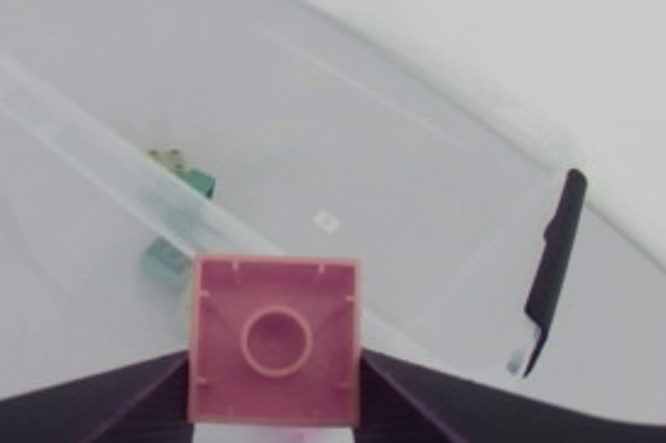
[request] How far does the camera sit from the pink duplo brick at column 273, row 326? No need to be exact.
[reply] 0.10 m
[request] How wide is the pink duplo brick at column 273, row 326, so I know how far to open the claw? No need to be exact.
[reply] 0.03 m
